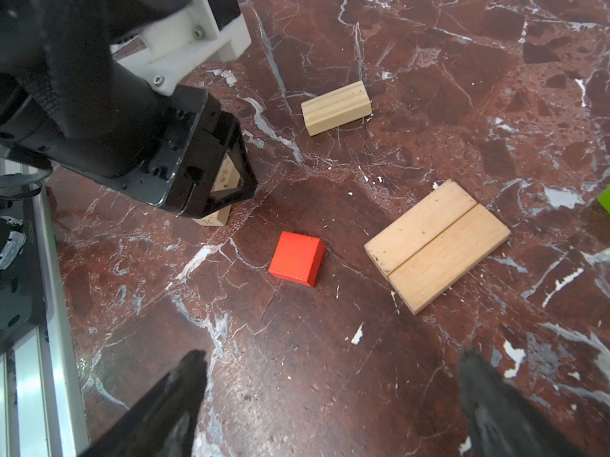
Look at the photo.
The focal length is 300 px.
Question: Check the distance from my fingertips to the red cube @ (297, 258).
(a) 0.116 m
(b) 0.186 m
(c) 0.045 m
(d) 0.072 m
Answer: (a)

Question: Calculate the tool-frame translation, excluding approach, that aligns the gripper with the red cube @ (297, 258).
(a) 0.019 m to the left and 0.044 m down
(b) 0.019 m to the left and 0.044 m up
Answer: (a)

